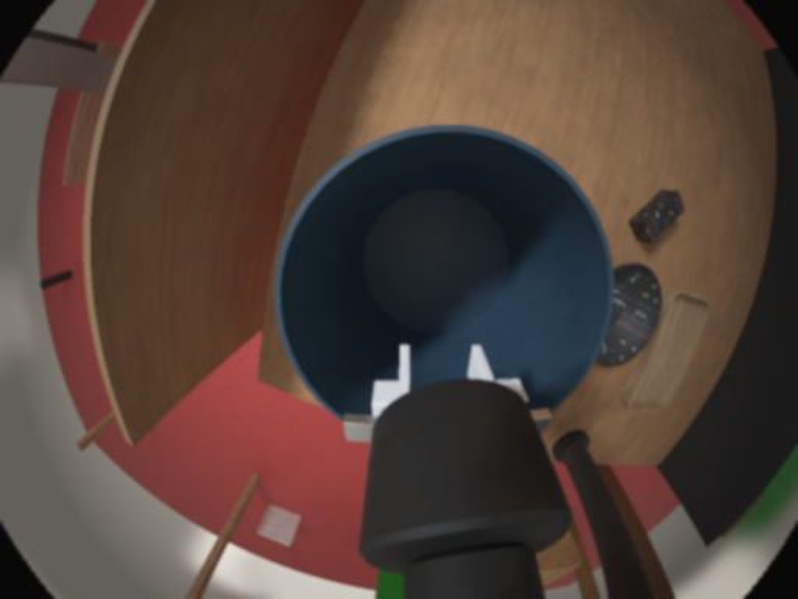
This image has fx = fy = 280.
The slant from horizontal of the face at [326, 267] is 85°.
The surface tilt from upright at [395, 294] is 90°.
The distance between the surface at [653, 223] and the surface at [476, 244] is 30.0 centimetres.
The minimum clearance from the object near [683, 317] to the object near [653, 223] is 12.7 centimetres.
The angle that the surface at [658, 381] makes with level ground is 1°.
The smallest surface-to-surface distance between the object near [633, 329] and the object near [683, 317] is 5.4 centimetres.
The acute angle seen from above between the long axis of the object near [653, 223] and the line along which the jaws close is 40°.
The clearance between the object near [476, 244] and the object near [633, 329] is 10.0 centimetres.
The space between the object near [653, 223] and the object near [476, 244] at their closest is 21.8 centimetres.
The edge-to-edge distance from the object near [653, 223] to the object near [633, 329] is 4.3 centimetres.
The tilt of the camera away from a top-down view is 18°.
